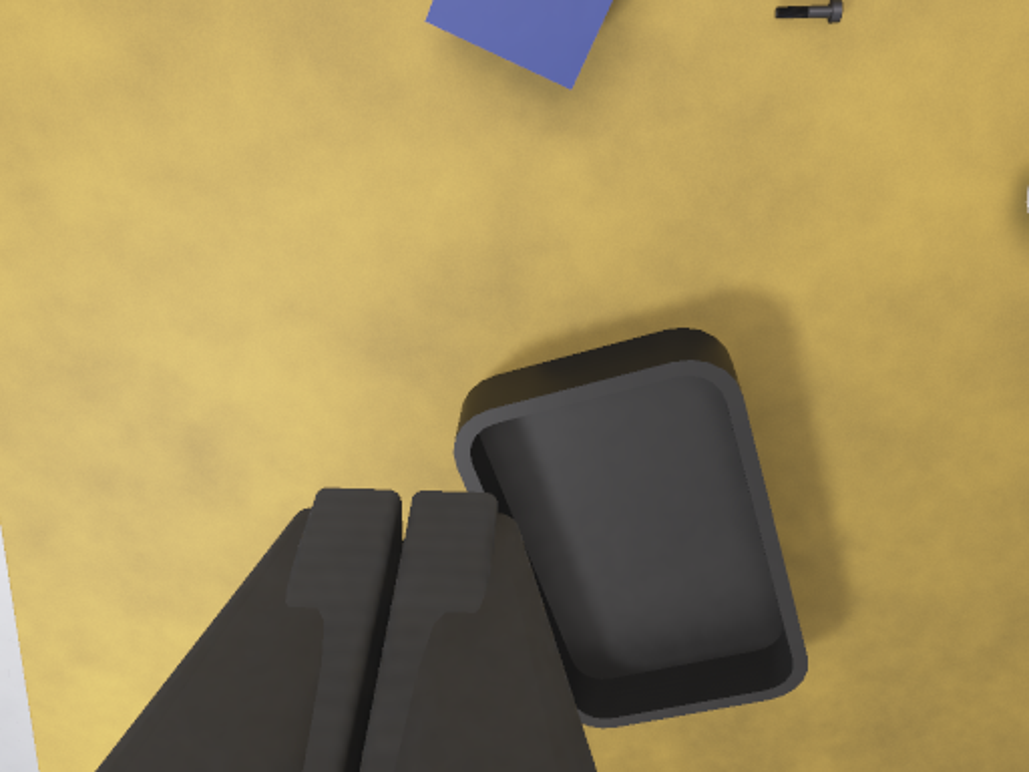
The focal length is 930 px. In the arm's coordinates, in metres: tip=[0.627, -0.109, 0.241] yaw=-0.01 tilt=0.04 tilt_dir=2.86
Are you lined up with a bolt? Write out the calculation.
Bolt: pixel (812, 11)
Where the gripper would land: (524, 64)
Offset right in the picture ~ 0.093 m
Offset up in the picture ~ 0.012 m
Picture right, in the arm's axes = (cos(yaw), sin(yaw)) = (cos(-0.01), sin(-0.01)) = (1.000, -0.010)
Picture up, in the arm's axes = (-sin(yaw), cos(yaw)) = (0.010, 1.000)
Move = offset right * picture right + offset up * picture up = 0.093 * (1.000, -0.010) + 0.012 * (0.010, 1.000) = (0.093, 0.011) m
Goal = tip + move = (0.627, -0.109) + (0.093, 0.011) = (0.720, -0.098) m
Length of the move = sqrt(0.093**2 + 0.011**2) = 0.094 m
Lined up (within 0.02 m)? 0.094 >= 0.02, so no
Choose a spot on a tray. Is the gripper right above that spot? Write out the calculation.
Tray: pixel (642, 525)
Where the gripper would land: (524, 64)
Offset right in the picture ~ 0.056 m
Offset up in the picture ~ -0.205 m
Picture right, in the arm's axes = (cos(yaw), sin(yaw)) = (cos(-0.01), sin(-0.01)) = (1.000, -0.010)
Picture up, in the arm's axes = (-sin(yaw), cos(yaw)) = (0.010, 1.000)
Move = offset right * picture right + offset up * picture up = 0.056 * (1.000, -0.010) + (-0.205) * (0.010, 1.000) = (0.054, -0.206) m
Goal = tip + move = (0.627, -0.109) + (0.054, -0.206) = (0.681, -0.315) m
Length of the move = sqrt(0.054**2 + (-0.206)**2) = 0.213 m
Lined up (within 0.02 m)? 0.213 >= 0.02, so no
